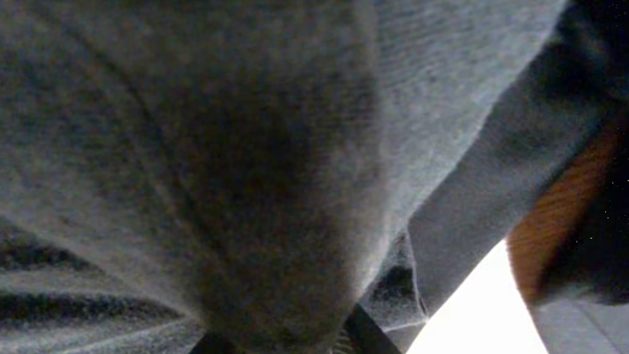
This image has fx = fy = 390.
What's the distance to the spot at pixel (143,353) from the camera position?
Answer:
Maybe 104 mm.
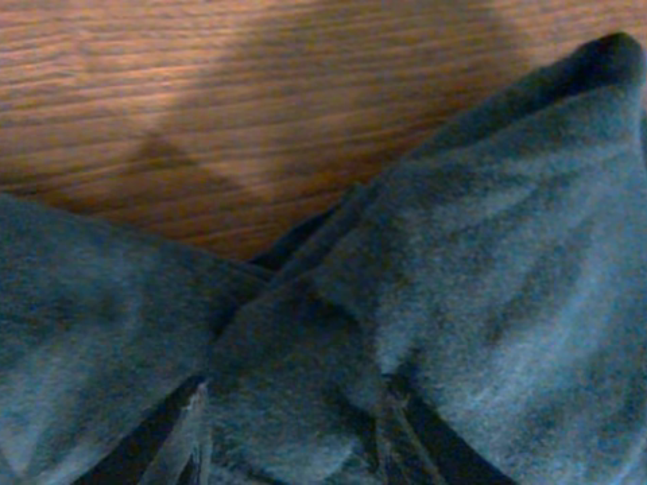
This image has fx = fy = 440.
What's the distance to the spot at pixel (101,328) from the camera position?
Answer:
Maybe 103 mm.
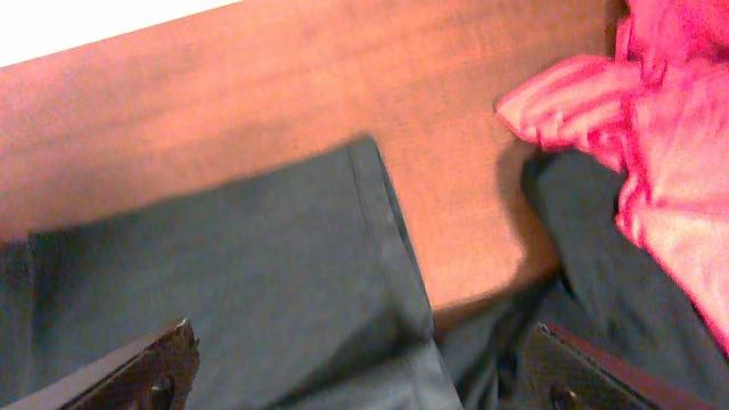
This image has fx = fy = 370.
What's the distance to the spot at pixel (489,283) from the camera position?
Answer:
Maybe 298 mm.
